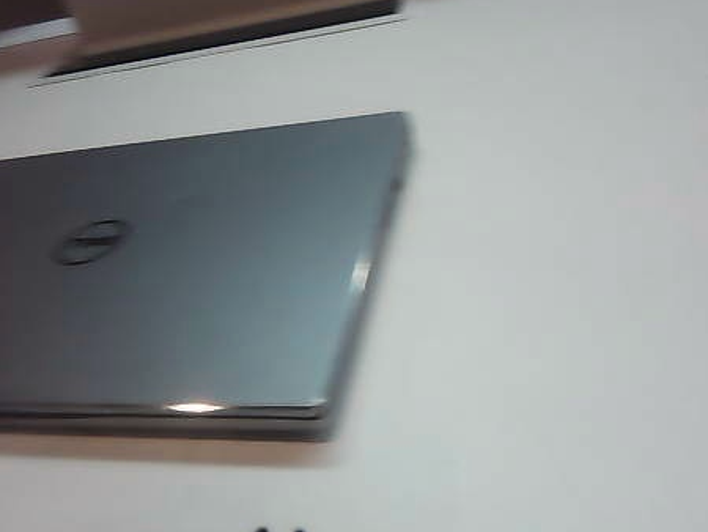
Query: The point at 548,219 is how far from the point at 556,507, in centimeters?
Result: 15.5 cm
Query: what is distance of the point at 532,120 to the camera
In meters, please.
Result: 0.419 m
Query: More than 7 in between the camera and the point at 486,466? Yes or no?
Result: yes
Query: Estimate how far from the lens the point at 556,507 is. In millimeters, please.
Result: 222 mm
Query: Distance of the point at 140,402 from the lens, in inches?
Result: 11.0 in
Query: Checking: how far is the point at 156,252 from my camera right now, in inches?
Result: 14.4 in
